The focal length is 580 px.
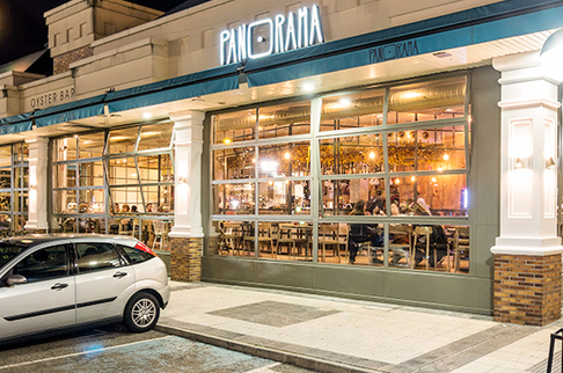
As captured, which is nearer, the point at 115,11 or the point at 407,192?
the point at 407,192

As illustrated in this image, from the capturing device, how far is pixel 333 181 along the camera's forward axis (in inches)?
452

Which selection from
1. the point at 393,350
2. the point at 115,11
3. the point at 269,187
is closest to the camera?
the point at 393,350

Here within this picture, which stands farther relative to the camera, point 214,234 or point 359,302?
point 214,234

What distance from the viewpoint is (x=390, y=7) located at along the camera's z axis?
9108mm

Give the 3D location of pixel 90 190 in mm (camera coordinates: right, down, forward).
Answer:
(-5599, 125, 17501)

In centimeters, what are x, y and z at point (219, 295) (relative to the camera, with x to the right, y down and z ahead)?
(-125, 222, 1186)

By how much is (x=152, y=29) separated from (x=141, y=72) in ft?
4.38

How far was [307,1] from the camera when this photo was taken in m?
11.1

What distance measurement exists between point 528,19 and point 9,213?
19229mm

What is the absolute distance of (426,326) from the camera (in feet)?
28.5

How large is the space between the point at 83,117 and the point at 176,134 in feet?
8.27

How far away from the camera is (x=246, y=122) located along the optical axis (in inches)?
525

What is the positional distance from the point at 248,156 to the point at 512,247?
6.45m

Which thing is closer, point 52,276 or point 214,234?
point 52,276

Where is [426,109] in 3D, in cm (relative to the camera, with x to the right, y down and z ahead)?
(256, -135, 1012)

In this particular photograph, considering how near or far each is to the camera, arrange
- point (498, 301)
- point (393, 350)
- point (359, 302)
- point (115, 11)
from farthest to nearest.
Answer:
point (115, 11) > point (359, 302) > point (498, 301) > point (393, 350)

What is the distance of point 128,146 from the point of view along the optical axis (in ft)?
54.6

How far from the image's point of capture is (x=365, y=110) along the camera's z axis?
11070 millimetres

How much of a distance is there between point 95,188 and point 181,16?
6103mm

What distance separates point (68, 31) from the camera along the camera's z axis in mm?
17498

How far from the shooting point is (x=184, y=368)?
7054 mm

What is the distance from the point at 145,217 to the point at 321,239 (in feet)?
19.6
